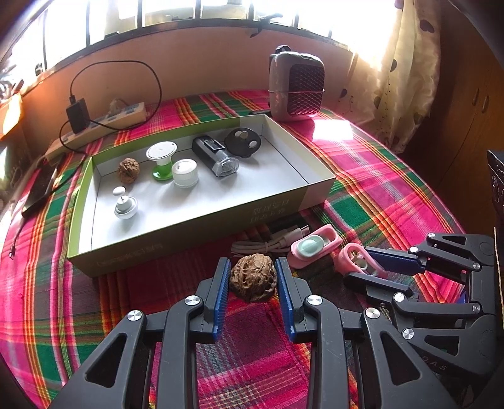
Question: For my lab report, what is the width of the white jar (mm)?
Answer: 26

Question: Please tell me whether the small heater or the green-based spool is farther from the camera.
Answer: small heater

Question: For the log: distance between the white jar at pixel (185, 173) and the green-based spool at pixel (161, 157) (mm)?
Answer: 30

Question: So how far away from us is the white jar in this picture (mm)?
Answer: 178

